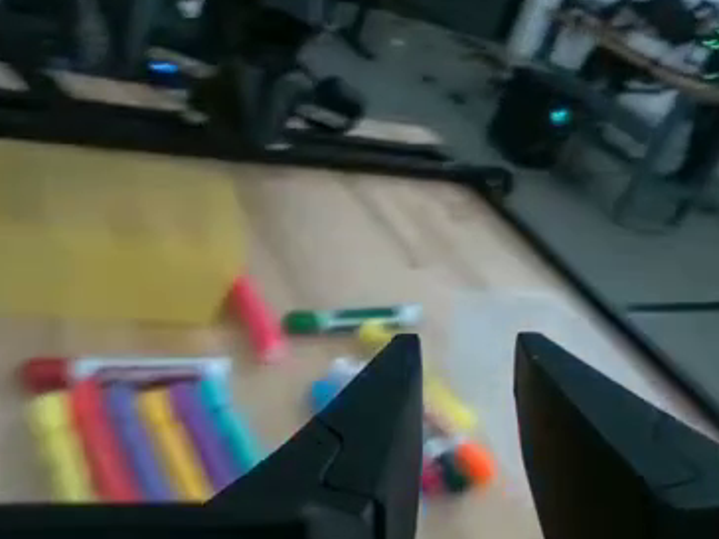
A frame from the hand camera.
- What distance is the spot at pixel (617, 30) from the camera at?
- Roughly 3.757 m
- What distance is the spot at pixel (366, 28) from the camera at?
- Roughly 5.174 m
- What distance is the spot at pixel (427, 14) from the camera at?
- Roughly 5.554 m
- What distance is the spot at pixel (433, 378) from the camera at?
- Roughly 0.526 m
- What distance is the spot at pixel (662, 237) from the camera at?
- Roughly 3.720 m
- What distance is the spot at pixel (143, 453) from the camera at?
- Roughly 0.372 m
